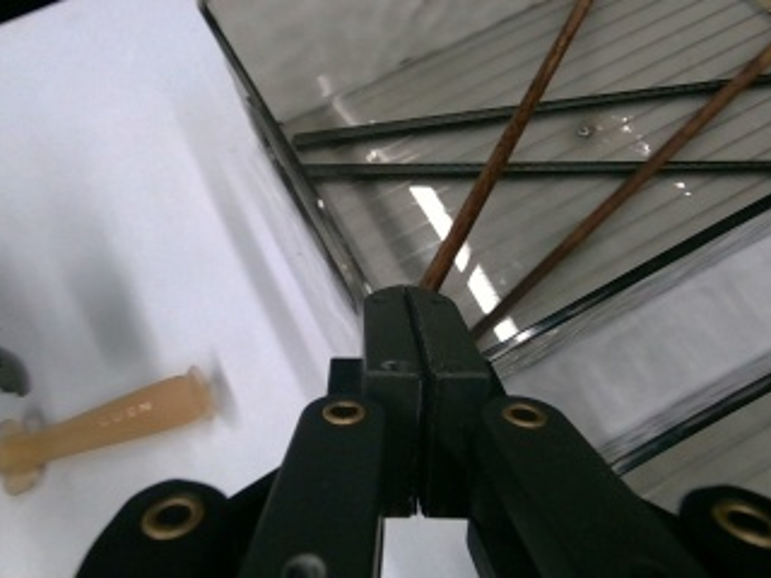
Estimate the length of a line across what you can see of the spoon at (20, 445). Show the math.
Real size ~ 2.3 cm
Edge pixels: (13, 423), (33, 482)
Size in the image = sqrt((33 - 13)**2 + (482 - 423)**2) = 62 px
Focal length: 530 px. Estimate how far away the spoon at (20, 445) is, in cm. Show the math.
Depth = focal length * real size / size in the image = 530 * 2.3 / 62 = 19.7 cm
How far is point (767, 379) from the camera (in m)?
0.18
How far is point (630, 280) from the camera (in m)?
0.12
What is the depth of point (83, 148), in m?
0.25
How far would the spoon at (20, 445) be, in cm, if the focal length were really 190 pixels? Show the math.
Depth = focal length * real size / size in the image = 190 * 2.3 / 62 = 7.0 cm
